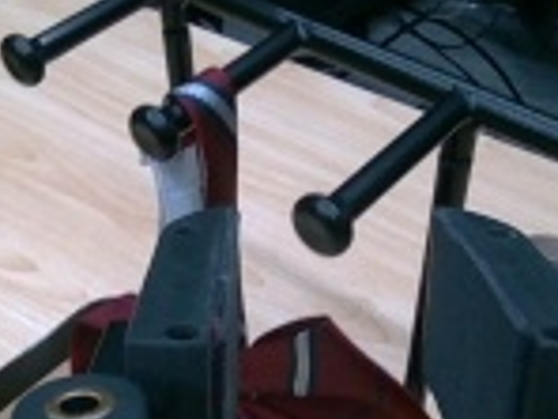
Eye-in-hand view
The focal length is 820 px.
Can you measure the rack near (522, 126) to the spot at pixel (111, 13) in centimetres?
10.4

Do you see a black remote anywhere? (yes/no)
No

